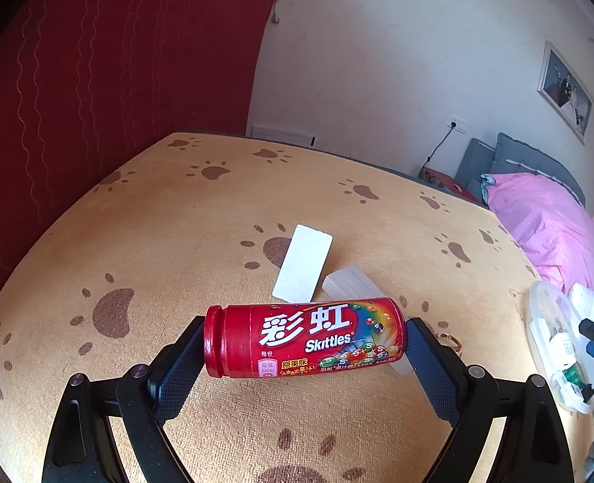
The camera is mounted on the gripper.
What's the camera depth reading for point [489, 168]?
133.0 centimeters
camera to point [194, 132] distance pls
45.0 centimeters
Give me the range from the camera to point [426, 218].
34.6 centimeters
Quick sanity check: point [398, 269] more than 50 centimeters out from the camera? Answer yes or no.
No
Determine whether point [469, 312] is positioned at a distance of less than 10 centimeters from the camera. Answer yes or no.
No
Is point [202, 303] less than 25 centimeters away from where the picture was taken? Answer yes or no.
Yes
